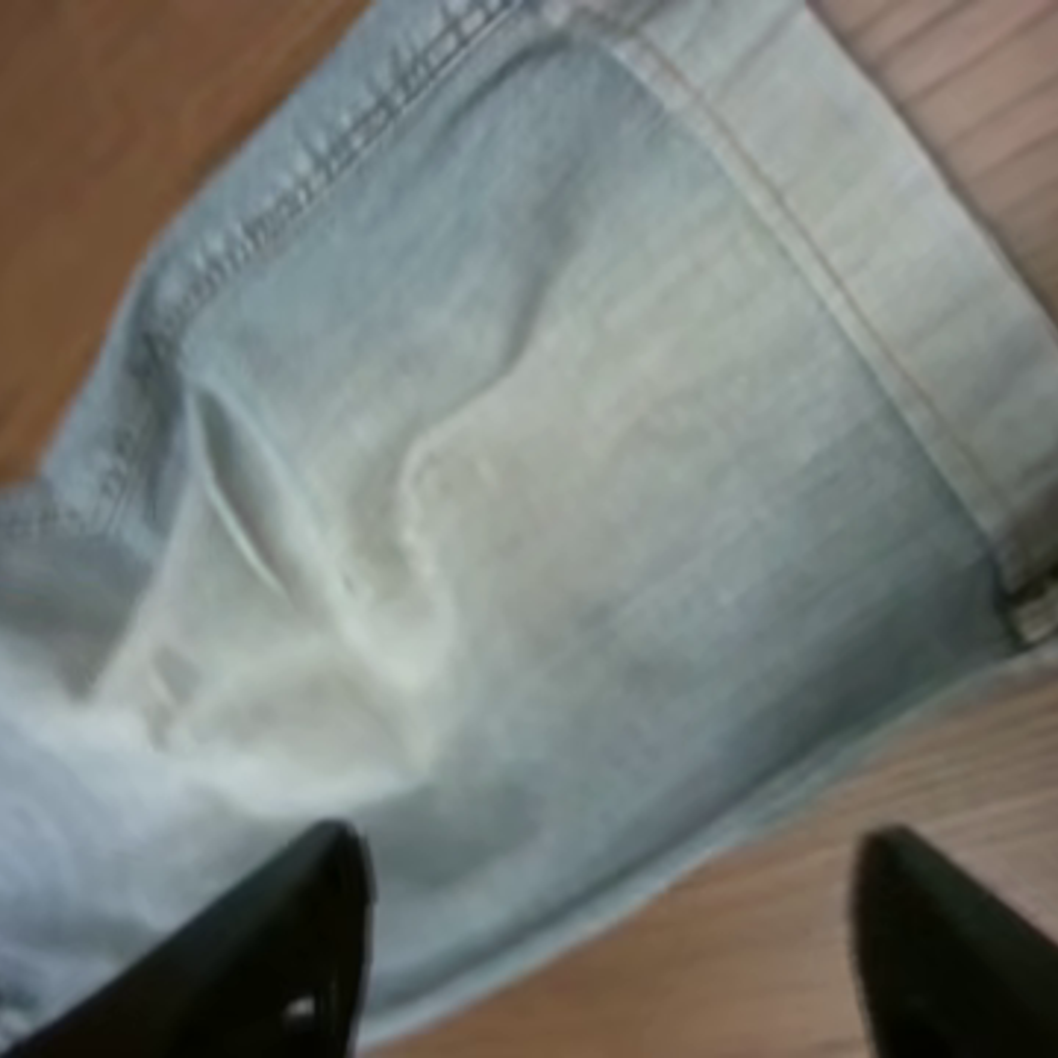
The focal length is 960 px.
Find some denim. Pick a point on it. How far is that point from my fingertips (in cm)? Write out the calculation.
Where the fingertips would meet: pixel (606, 875), depth ~ 9.5 cm
Denim: pixel (589, 474), depth ~ 25.1 cm
Forward = object depth - fingertip depth = 25.1 - 9.5 = 15.6 cm
Right of the fingertips ~ -0.5 cm
Down from the fingertips ~ -4.8 cm
Distance = sqrt(forward**2 + right**2 + down**2) = sqrt(15.6**2 + (-0.5)**2 + (-4.8)**2) = 16.3 cm
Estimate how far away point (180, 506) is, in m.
0.307
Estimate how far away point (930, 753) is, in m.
0.236
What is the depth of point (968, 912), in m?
0.072
